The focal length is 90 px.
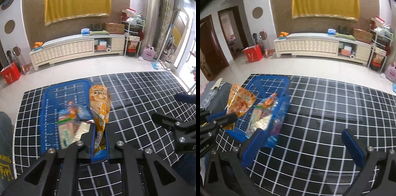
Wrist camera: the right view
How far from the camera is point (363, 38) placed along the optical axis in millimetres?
895

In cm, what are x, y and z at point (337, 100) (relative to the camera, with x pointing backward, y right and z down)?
(-34.5, 15.6, 0.8)

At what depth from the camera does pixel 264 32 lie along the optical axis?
4.651 feet

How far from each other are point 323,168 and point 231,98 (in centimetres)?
28.6

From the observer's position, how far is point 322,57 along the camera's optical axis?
4.509ft

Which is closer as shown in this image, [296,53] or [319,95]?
[319,95]

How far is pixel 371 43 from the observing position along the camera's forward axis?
880 mm

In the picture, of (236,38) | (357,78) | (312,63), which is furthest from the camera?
(236,38)

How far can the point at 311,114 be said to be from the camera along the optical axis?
322 millimetres

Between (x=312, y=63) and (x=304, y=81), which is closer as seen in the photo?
(x=304, y=81)

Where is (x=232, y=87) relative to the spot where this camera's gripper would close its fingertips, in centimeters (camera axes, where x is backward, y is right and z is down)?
(-1.7, -13.1, -6.4)

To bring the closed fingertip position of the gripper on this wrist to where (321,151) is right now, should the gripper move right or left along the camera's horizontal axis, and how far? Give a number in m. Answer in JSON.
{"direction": "right", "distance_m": 0.061}

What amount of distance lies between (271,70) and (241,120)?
1.11m

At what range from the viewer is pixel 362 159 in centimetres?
4.9

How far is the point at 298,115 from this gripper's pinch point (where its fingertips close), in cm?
19.8

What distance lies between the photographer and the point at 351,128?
0.26 meters

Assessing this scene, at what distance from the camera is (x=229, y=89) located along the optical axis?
61.6cm

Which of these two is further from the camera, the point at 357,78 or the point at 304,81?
the point at 357,78

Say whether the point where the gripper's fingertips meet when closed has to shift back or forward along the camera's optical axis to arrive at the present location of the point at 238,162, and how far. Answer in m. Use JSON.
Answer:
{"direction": "back", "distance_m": 0.080}

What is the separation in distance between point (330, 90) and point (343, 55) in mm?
1180

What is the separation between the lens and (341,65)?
3.946ft

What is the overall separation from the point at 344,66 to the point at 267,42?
1531 millimetres

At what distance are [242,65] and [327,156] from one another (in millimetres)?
2184

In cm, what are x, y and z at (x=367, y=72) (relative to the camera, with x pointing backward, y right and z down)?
(-107.0, 102.8, -39.5)

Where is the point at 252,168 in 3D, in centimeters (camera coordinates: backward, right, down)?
(-21.4, -15.6, 23.2)

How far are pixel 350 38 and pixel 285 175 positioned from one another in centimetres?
151.7

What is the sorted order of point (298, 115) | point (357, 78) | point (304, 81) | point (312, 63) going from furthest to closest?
point (312, 63) > point (357, 78) > point (304, 81) > point (298, 115)
